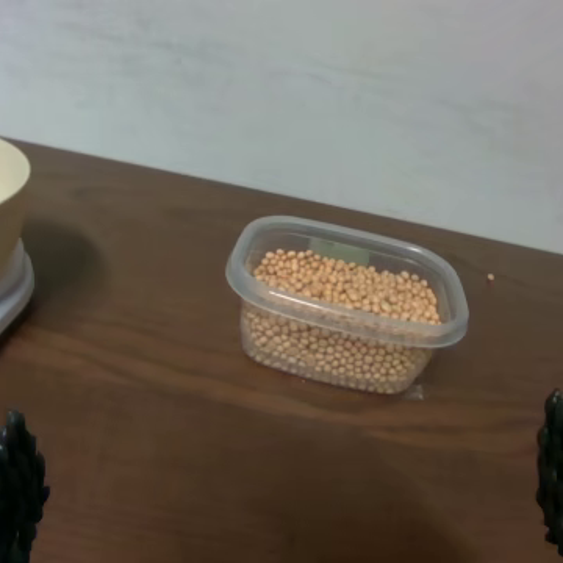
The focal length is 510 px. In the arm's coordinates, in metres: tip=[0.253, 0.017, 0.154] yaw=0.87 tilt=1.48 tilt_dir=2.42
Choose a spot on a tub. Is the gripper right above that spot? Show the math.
Tub: pixel (249, 297)
Going straight down, the gripper lands: below the picture
Gap right in the picture ~ -0.002 m
Gap up in the picture ~ 0.196 m
Picture right, in the arm's axes = (cos(yaw), sin(yaw)) = (cos(0.87), sin(0.87)) = (0.645, 0.764)
Picture up, in the arm's axes = (-sin(yaw), cos(yaw)) = (-0.764, 0.645)
Move = gap right * picture right + gap up * picture up = -0.002 * (0.645, 0.764) + 0.196 * (-0.764, 0.645) = (-0.151, 0.125) m
Target = tip + move = (0.253, 0.017) + (-0.151, 0.125) = (0.102, 0.142) m
Length of the move = sqrt((-0.151)**2 + 0.125**2) = 0.196 m
Lined up (within 0.02 m)? 0.196 >= 0.02, so no
